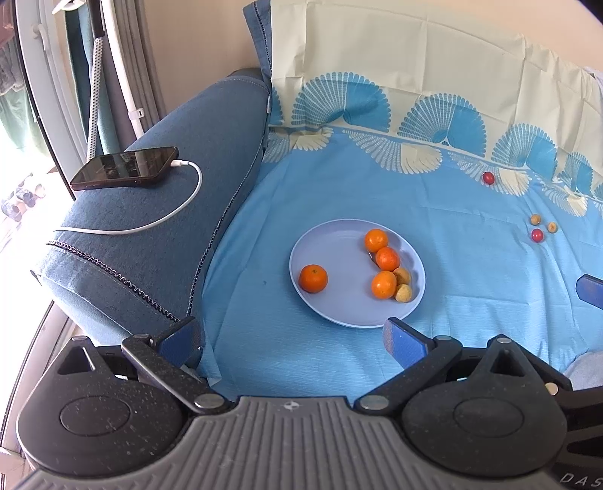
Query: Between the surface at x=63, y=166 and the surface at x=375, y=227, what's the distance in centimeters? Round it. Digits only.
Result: 104
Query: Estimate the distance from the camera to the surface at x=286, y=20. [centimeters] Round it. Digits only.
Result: 52
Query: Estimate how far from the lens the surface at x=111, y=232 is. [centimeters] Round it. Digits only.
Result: 24
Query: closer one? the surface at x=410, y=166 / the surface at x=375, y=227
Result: surface at x=375, y=227
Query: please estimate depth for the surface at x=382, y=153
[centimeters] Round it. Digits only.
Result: 61
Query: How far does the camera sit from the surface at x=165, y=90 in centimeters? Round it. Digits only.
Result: 84
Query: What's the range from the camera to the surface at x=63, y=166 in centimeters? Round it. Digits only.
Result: 72
